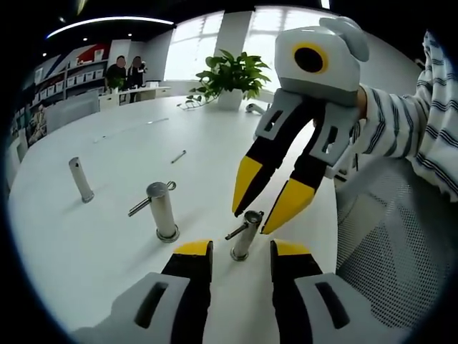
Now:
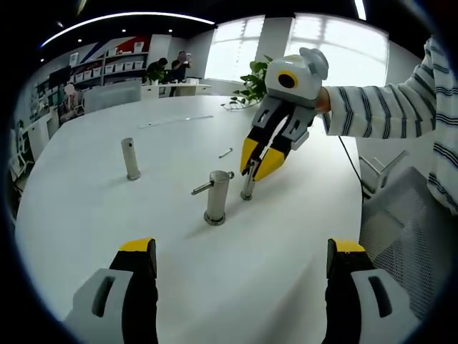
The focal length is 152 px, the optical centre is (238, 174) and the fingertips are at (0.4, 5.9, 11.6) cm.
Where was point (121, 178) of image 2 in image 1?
[76, 200]
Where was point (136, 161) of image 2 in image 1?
[87, 182]
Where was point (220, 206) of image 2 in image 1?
[170, 221]
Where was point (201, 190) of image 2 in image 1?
[138, 209]
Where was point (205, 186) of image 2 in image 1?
[142, 204]
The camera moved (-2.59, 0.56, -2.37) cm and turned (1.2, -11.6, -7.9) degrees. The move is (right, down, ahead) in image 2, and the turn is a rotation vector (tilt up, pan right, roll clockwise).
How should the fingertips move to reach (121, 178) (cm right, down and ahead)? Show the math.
Match in image 1: (76, 200)
Lens distortion: too large to triangulate
Depth by eye ≈ 19.5 cm
Right of the camera ≈ -19.5 cm
Down from the camera ≈ 0.5 cm
Offset = (right, down, depth) − fingertips = (-19.5, 0.5, 19.5) − (0.4, 5.9, 11.6) = (-19.9, -5.4, 7.9) cm
Between the fingers? no
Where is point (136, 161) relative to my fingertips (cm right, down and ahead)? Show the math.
Match in image 1: (87, 182)
Lens distortion: too large to triangulate
Depth by eye ≈ 19.9 cm
Right of the camera ≈ -16.2 cm
Down from the camera ≈ -2.1 cm
Offset = (right, down, depth) − fingertips = (-16.2, -2.1, 19.9) − (0.4, 5.9, 11.6) = (-16.6, -8.0, 8.3) cm
Between the fingers? no
